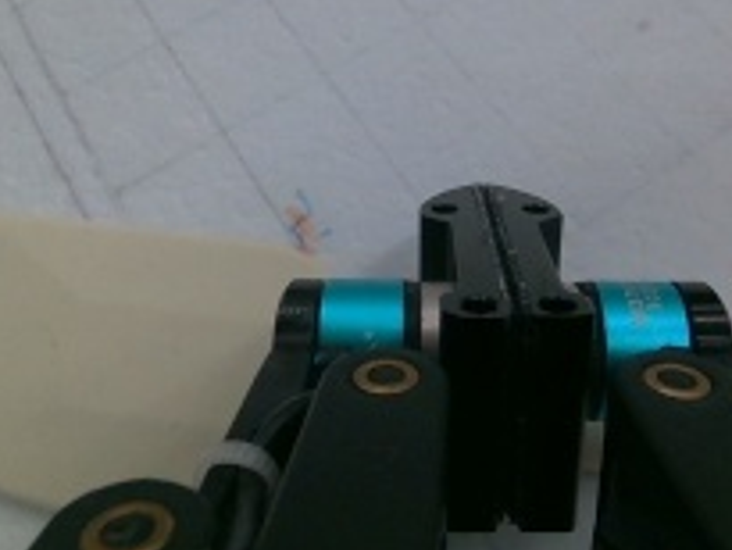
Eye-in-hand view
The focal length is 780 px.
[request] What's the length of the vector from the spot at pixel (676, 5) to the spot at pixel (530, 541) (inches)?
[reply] Roughly 4 inches
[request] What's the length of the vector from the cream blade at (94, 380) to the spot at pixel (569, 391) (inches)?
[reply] Roughly 3 inches
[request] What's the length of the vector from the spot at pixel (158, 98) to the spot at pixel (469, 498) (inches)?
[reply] Roughly 3 inches
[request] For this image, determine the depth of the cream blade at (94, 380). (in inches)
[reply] Roughly 4 inches
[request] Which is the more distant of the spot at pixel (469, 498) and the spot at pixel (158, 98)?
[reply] The spot at pixel (158, 98)
